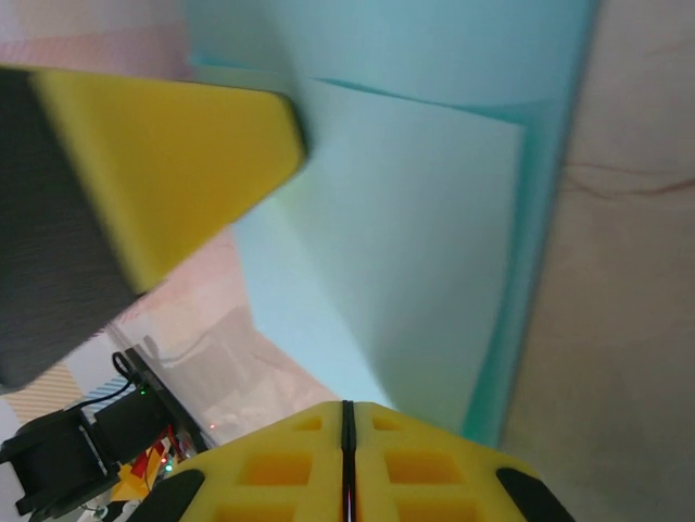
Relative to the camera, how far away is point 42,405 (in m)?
0.662

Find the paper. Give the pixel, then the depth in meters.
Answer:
(413, 218), 0.075 meters

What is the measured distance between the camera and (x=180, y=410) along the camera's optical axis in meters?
0.414

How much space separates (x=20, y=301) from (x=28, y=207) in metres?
0.016

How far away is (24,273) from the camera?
6.7 centimetres

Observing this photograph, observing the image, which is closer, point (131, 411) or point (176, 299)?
point (176, 299)

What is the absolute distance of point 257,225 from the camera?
0.122 meters

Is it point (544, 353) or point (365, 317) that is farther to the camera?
point (365, 317)

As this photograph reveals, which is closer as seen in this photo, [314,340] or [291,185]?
[291,185]

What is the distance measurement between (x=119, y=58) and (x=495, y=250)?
0.146m

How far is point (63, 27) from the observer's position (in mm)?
178

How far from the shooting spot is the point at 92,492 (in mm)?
387

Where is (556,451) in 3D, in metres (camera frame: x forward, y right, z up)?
(0.073, 0.037, -0.033)

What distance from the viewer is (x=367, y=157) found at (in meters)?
0.077

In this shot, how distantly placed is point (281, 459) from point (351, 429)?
0.044 feet

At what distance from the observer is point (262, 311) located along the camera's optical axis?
0.483 feet

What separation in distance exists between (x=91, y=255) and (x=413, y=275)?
0.055 m

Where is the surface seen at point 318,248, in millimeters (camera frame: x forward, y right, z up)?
(102, -6, 3)
